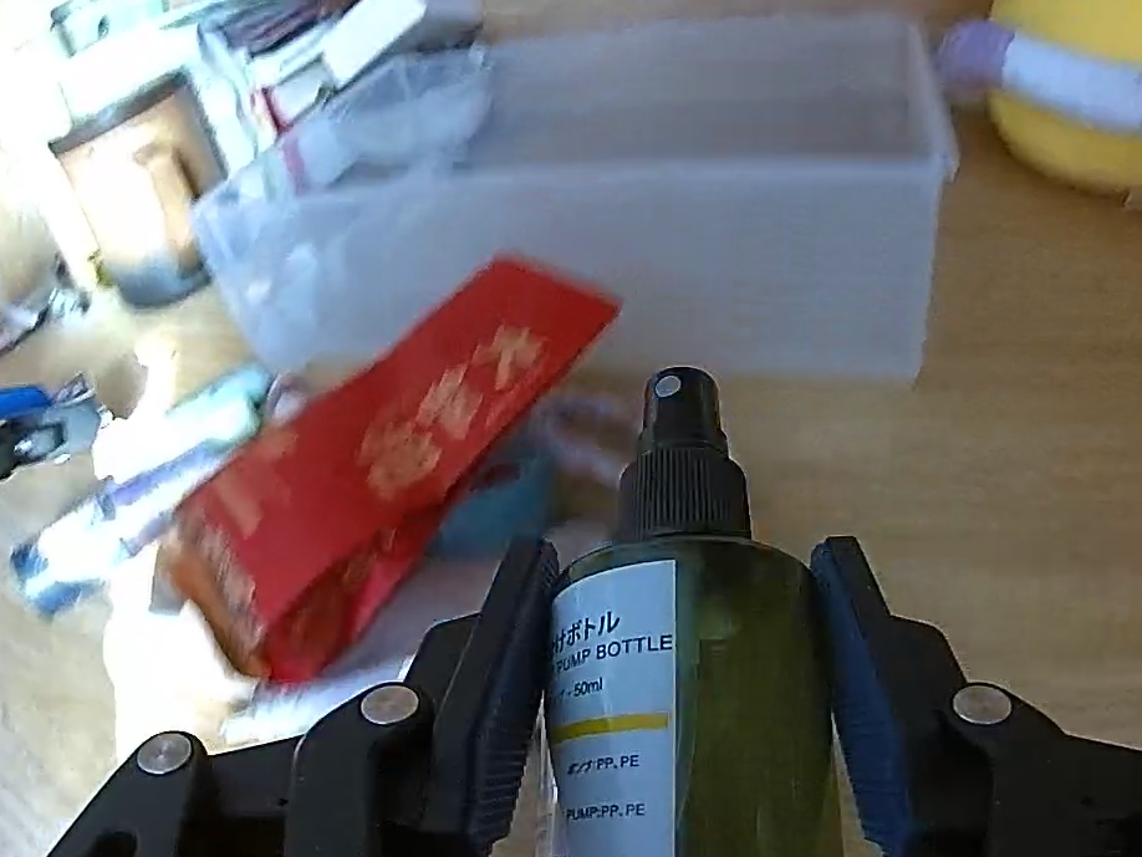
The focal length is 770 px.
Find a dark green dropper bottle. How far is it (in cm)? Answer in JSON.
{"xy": [688, 787], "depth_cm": 7.8}
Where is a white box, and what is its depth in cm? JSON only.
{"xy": [750, 176], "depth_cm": 19.1}
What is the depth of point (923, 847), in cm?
6.1
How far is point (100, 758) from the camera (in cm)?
15.0
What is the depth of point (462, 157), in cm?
38.4
